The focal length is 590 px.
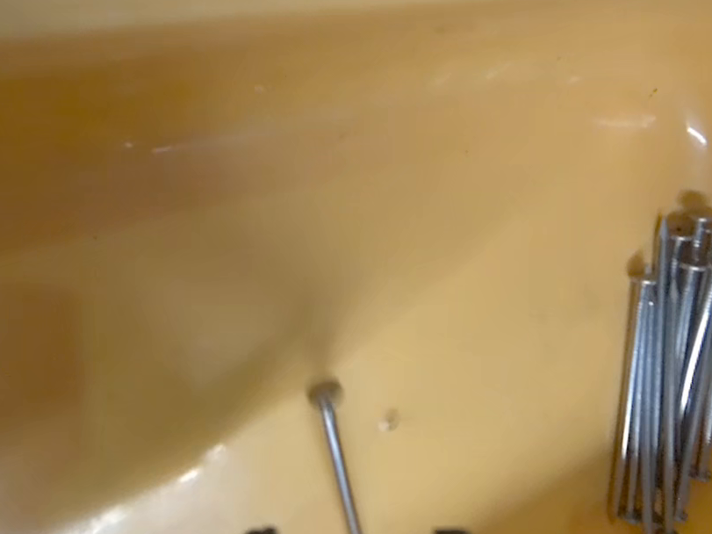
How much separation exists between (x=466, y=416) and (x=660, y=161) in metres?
0.084

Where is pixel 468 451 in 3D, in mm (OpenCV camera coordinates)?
(32, 48, 169)

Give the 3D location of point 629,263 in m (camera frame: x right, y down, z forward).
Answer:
(0.077, -0.001, 0.165)

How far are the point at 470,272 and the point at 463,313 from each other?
10 mm

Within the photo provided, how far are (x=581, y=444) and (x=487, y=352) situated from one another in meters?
0.048

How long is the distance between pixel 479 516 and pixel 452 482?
0.015 m

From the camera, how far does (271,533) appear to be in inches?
4.13

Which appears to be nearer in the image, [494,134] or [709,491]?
[494,134]

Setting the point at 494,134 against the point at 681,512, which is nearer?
the point at 494,134

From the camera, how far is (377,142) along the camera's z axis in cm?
13.5

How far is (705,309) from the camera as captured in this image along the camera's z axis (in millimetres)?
170

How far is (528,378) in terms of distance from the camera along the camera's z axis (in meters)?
0.168

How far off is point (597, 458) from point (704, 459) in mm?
33

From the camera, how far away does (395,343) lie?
0.494 ft

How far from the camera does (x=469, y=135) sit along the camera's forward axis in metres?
0.141

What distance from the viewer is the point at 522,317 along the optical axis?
161 mm

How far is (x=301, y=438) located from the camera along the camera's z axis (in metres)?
0.153

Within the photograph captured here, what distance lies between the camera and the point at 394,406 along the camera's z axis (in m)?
0.157

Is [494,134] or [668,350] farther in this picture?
[668,350]

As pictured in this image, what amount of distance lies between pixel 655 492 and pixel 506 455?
0.053 metres

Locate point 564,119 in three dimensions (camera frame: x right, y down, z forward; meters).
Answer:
(0.053, -0.035, 0.147)
